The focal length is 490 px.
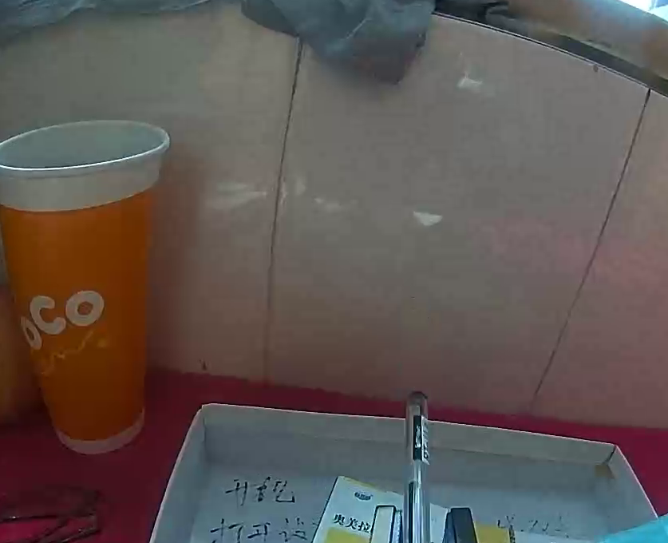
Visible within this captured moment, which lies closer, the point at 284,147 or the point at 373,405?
the point at 284,147

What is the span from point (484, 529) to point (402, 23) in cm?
25.5

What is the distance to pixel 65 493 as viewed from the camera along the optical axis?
0.218 metres

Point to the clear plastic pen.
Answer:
(417, 490)

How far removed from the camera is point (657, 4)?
326 mm

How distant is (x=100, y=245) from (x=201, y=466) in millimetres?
123

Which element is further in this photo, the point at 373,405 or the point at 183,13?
the point at 373,405

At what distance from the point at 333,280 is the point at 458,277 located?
2.98 inches

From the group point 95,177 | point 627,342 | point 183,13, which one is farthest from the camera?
point 627,342

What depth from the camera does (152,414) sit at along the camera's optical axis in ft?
0.929

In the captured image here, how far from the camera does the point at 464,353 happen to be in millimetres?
314

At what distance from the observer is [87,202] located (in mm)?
182

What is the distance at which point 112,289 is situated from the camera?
21.1cm

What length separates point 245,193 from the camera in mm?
275

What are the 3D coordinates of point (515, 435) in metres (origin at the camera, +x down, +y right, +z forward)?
(0.091, 0.103, 0.253)

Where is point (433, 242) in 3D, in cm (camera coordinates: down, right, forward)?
(-1.8, 5.8, 28.5)

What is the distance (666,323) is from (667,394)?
0.242 ft

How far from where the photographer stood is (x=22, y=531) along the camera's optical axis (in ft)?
0.624
